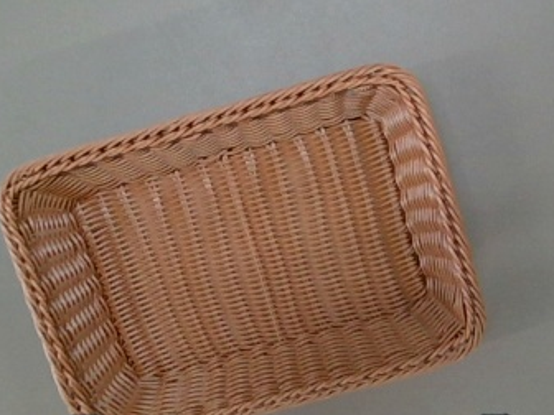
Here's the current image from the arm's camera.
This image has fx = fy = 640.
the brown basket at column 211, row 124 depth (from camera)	0.490 m
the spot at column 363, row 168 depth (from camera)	0.543 m
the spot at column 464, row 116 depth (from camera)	0.533 m
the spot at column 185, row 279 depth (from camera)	0.570 m
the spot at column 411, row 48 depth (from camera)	0.529 m
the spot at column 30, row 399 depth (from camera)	0.604 m
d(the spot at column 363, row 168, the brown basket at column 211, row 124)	0.137 m
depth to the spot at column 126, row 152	0.503 m
